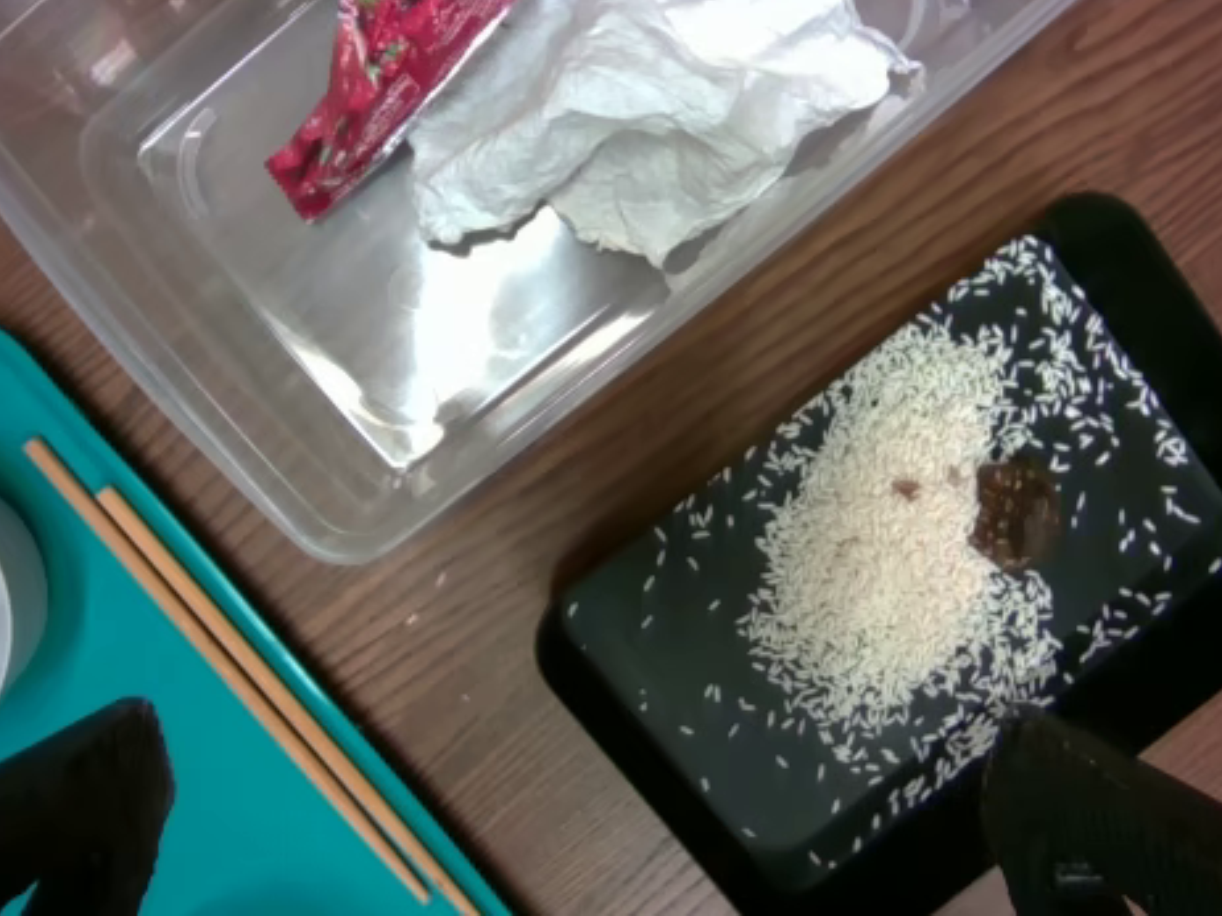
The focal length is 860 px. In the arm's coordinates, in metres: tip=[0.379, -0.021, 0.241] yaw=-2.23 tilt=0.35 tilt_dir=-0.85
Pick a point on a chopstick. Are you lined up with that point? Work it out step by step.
Chopstick: pixel (62, 479)
Going straight down, the gripper lands at: (532, 471)
Offset right in the picture ≈ -0.181 m
Offset up in the picture ≈ -0.002 m
Picture right, in the arm's axes = (cos(yaw), sin(yaw)) = (cos(-2.23), sin(-2.23)) = (-0.612, -0.790)
Picture up, in the arm's axes = (-sin(yaw), cos(yaw)) = (0.790, -0.612)
Move = offset right × picture right + offset up × picture up = -0.181 × (-0.612, -0.790) + (-0.002) × (0.790, -0.612) = (0.109, 0.144) m
New position = tip + move = (0.379, -0.021) + (0.109, 0.144) = (0.488, 0.123) m
Distance to move = √(0.109² + 0.144²) = 0.181 m
Lined up (within 0.02 m)? 0.181 ≥ 0.02, so no
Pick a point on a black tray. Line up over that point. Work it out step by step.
Black tray: pixel (1141, 687)
Going straight down, the gripper lands at: (532, 471)
Offset right in the picture ≈ 0.250 m
Offset up in the picture ≈ -0.088 m
Picture right, in the arm's axes = (cos(yaw), sin(yaw)) = (cos(-2.23), sin(-2.23)) = (-0.612, -0.790)
Picture up, in the arm's axes = (-sin(yaw), cos(yaw)) = (0.790, -0.612)
Move = offset right × picture right + offset up × picture up = 0.250 × (-0.612, -0.790) + (-0.088) × (0.790, -0.612) = (-0.223, -0.144) m
New position = tip + move = (0.379, -0.021) + (-0.223, -0.144) = (0.156, -0.165) m
Distance to move = √((-0.223)² + (-0.144)²) = 0.265 m
Already lined up (within 0.02 m)? 0.265 ≥ 0.02, so no
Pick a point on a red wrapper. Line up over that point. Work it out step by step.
Red wrapper: pixel (418, 9)
Going straight down, the gripper lands at: (532, 471)
Offset right in the picture ≈ -0.039 m
Offset up in the picture ≈ 0.161 m
Picture right, in the arm's axes = (cos(yaw), sin(yaw)) = (cos(-2.23), sin(-2.23)) = (-0.612, -0.790)
Picture up, in the arm's axes = (-sin(yaw), cos(yaw)) = (0.790, -0.612)
Move = offset right × picture right + offset up × picture up = -0.039 × (-0.612, -0.790) + 0.161 × (0.790, -0.612) = (0.151, -0.068) m
New position = tip + move = (0.379, -0.021) + (0.151, -0.068) = (0.530, -0.089) m
Distance to move = √(0.151² + (-0.068)²) = 0.166 m
Already lined up (within 0.02 m)? 0.166 ≥ 0.02, so no
